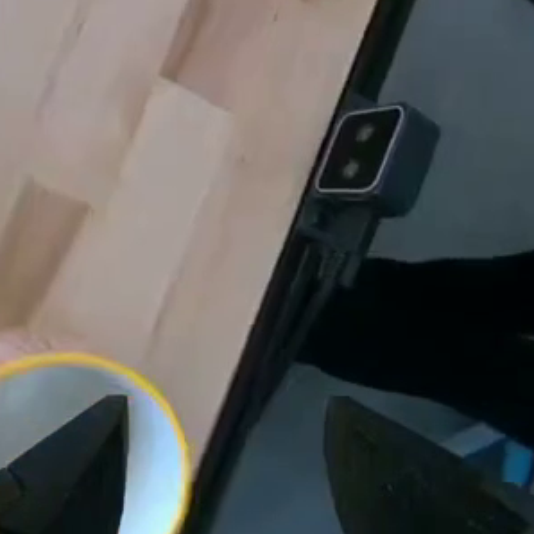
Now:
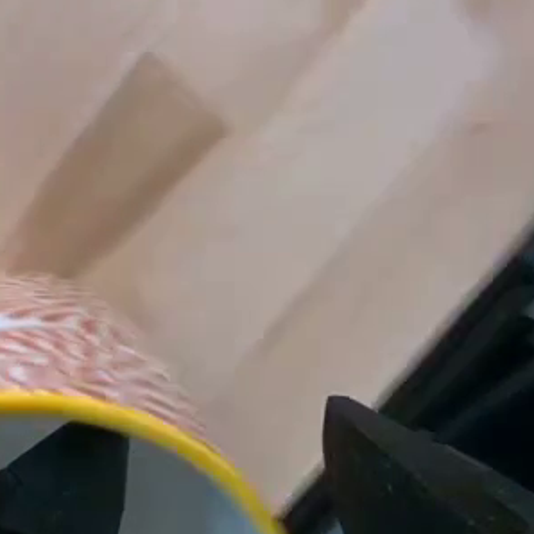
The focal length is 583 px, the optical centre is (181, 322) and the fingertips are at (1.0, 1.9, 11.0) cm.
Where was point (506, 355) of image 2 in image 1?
[310, 288]
